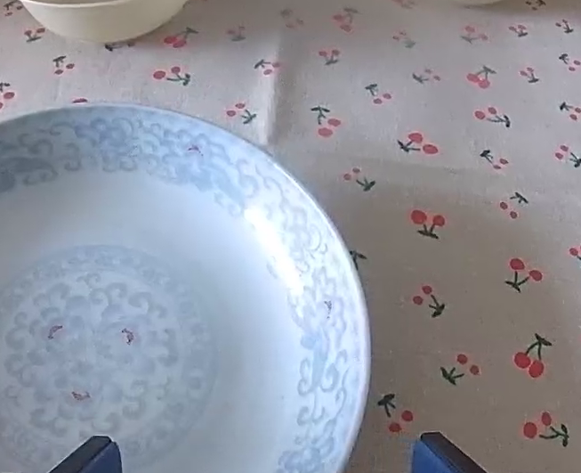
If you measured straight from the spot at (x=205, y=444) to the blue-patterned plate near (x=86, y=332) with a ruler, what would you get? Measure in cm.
5.7
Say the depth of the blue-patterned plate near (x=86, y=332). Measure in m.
0.217
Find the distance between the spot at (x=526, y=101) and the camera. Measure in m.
0.318
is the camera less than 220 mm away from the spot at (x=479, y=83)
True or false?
false
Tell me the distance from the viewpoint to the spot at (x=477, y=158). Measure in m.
0.291
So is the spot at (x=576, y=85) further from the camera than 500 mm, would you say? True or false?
false
